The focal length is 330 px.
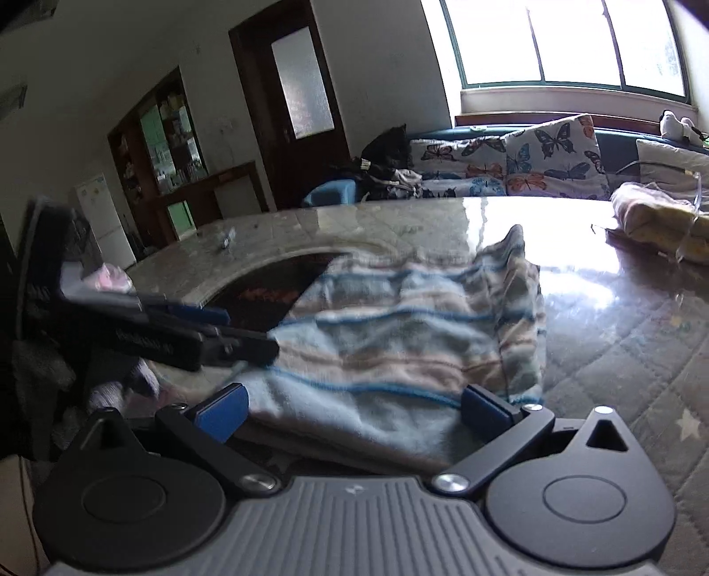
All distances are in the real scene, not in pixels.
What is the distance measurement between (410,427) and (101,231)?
187.46 inches

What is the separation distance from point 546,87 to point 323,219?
7.868 feet

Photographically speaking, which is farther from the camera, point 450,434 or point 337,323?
point 337,323

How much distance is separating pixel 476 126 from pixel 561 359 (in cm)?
200.1

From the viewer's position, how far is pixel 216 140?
106.63 inches

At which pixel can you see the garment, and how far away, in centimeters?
(399, 337), 19.8 centimeters

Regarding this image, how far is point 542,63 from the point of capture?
1.727 metres

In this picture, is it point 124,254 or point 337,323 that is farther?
point 124,254

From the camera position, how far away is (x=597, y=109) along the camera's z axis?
5.229 ft

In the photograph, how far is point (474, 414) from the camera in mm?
117

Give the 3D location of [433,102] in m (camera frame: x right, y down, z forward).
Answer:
(0.504, -1.300, 1.756)

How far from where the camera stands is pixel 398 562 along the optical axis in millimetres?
36

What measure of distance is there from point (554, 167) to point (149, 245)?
4.975 m

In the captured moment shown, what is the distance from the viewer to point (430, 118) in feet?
5.989

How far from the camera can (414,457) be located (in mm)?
131

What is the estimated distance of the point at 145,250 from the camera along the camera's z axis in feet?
13.869

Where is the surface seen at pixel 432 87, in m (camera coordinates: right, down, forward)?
(0.492, -1.384, 1.699)

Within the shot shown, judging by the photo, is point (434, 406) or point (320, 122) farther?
point (320, 122)
